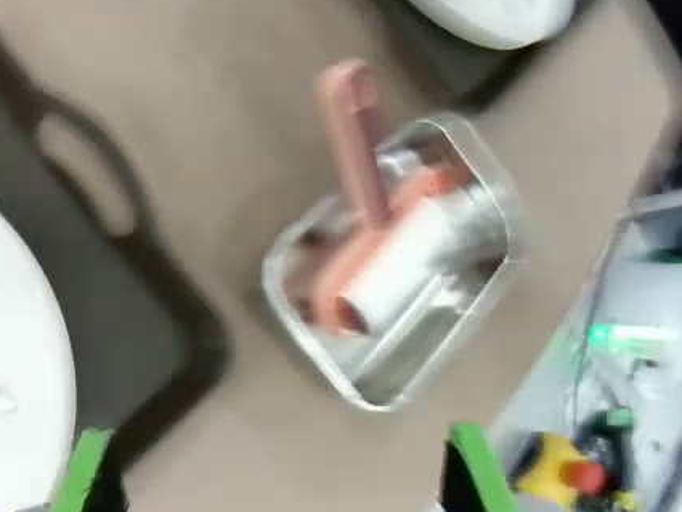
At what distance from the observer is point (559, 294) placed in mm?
519

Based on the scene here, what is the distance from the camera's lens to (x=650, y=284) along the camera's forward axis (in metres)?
0.74

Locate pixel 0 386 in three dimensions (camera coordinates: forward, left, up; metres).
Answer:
(0.270, 0.182, -0.070)

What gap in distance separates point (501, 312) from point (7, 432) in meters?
0.38

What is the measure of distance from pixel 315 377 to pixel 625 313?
0.57 meters

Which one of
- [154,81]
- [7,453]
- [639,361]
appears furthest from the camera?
[639,361]

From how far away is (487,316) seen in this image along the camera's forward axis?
18.41 inches

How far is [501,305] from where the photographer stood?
1.566ft

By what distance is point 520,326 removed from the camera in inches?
19.21

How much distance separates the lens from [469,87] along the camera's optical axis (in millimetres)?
482

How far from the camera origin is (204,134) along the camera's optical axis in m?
0.36

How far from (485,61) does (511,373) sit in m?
0.27

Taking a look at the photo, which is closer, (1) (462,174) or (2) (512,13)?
(1) (462,174)

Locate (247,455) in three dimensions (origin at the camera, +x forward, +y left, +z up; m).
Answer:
(0.354, 0.058, -0.127)

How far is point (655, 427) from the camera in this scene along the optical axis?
85.3cm

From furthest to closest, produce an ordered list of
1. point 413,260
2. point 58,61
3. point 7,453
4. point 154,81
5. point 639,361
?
1. point 639,361
2. point 413,260
3. point 154,81
4. point 58,61
5. point 7,453

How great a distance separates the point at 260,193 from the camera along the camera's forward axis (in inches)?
14.91

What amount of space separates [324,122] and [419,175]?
0.08 metres

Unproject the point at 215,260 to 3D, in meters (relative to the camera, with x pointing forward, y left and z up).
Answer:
(0.358, 0.078, -0.003)

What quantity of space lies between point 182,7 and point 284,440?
301 mm

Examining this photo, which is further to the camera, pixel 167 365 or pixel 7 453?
pixel 167 365

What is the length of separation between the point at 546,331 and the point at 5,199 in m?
0.44

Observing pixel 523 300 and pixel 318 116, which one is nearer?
pixel 318 116
